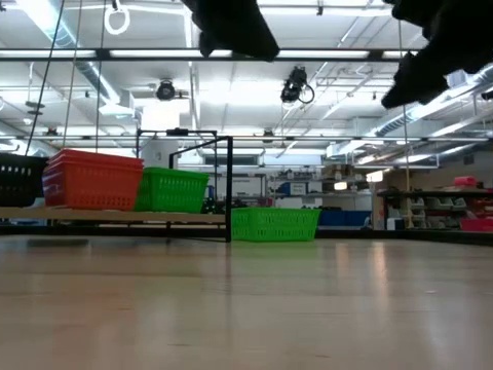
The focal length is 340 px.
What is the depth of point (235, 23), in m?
0.354
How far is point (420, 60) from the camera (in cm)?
31.0
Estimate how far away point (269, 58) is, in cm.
38.6
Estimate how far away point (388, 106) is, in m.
0.357
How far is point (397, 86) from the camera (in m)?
0.317
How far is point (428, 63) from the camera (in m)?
0.307
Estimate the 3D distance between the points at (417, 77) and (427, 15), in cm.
10.0
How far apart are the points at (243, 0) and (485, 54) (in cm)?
22.8
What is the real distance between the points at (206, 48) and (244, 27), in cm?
9.0
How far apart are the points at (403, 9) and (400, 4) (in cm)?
0.8
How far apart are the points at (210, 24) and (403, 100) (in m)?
0.231
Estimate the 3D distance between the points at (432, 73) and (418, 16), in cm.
10.2
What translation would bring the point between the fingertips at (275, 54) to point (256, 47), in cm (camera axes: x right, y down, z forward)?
-2.4, -0.5, -0.8
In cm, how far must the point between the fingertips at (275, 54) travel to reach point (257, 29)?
3.7
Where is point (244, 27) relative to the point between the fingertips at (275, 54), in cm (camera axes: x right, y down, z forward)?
-3.8, -2.1, -2.3
